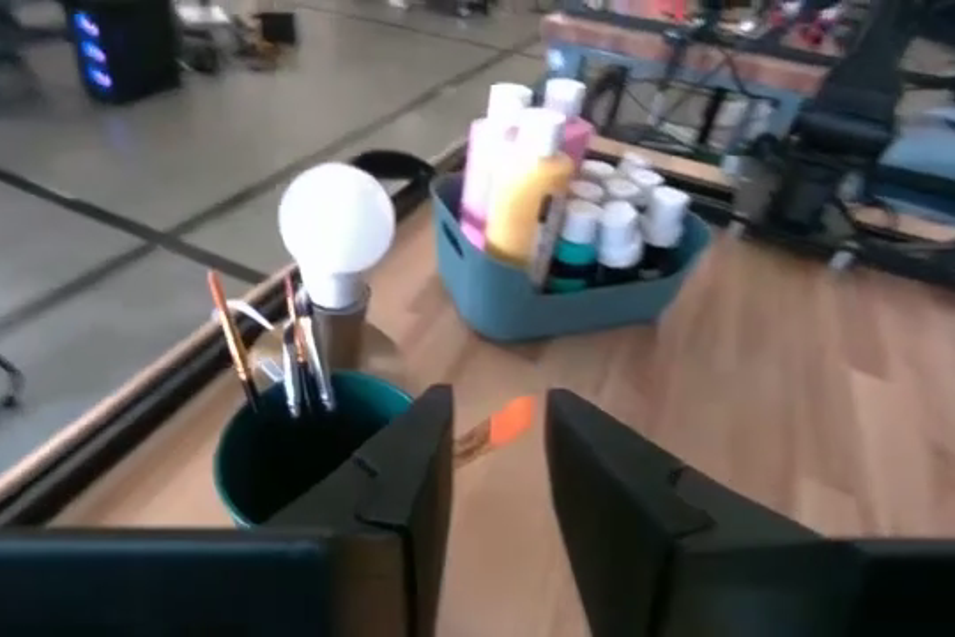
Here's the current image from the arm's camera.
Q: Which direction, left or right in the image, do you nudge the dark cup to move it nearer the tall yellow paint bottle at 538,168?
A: right
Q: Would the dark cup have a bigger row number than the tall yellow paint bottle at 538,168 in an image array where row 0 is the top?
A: yes
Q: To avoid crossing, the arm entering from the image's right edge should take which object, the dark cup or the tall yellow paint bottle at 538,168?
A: the tall yellow paint bottle
